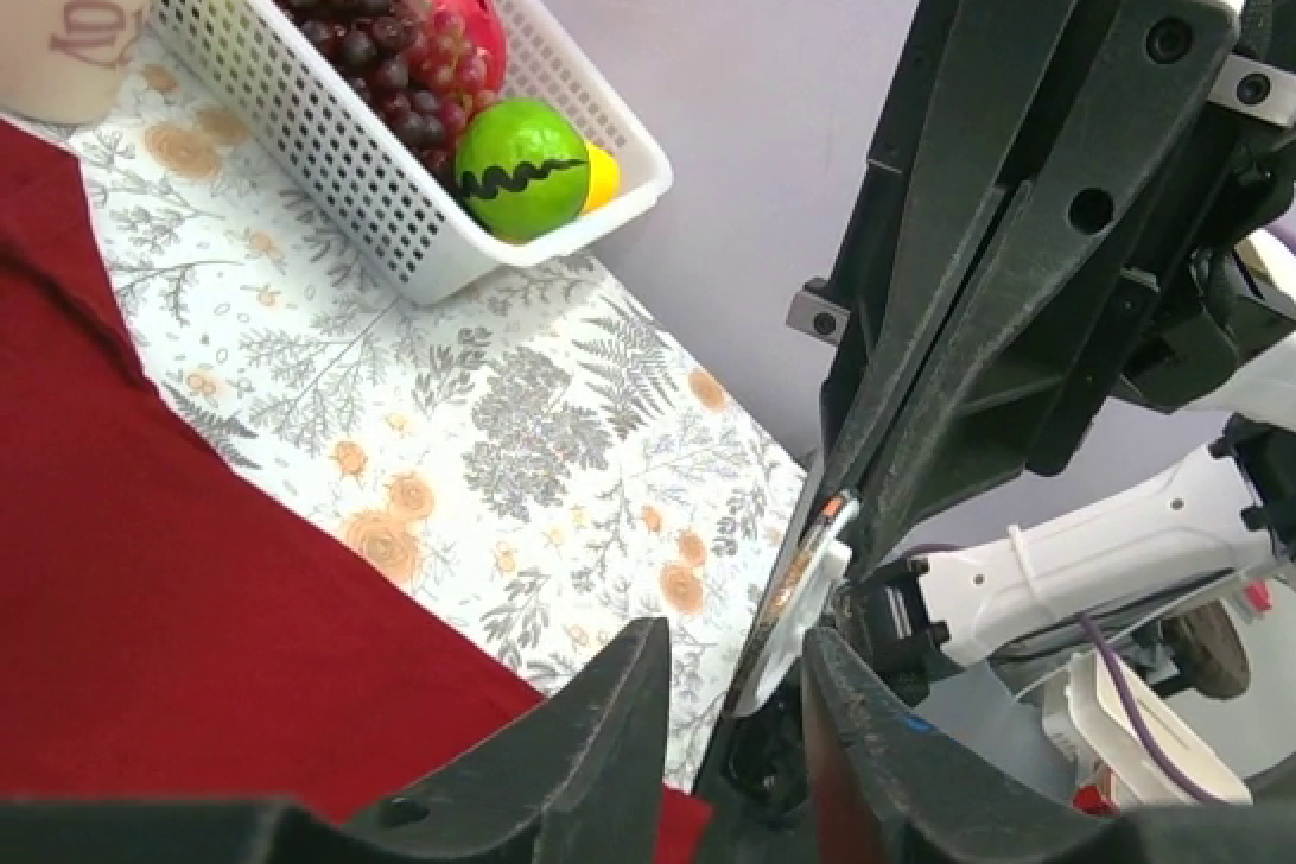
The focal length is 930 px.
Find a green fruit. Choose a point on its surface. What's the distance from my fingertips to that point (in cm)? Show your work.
Where the fingertips would meet: at (732, 641), depth ≈ 14.9 cm
Green fruit: at (525, 162), depth ≈ 55.0 cm
Forward = object depth - fingertip depth = 55.0 - 14.9 = 40.1 cm
Right of the fingertips ≈ -12.6 cm
Down from the fingertips ≈ -23.5 cm
Distance = √(forward² + right² + down²) = √(40.1² + (-12.6)² + (-23.5)²) = 48.2 cm
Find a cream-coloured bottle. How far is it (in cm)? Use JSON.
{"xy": [72, 3], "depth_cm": 43.1}
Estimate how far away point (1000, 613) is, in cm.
56.2
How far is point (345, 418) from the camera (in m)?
0.528
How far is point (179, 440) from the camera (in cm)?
44.6
